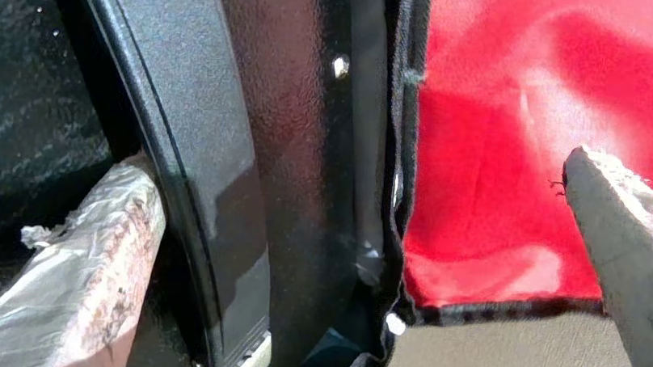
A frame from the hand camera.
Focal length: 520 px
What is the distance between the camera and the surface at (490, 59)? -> Around 212 millimeters
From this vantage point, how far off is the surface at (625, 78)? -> Around 208 millimeters
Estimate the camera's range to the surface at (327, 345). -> Around 260 millimeters
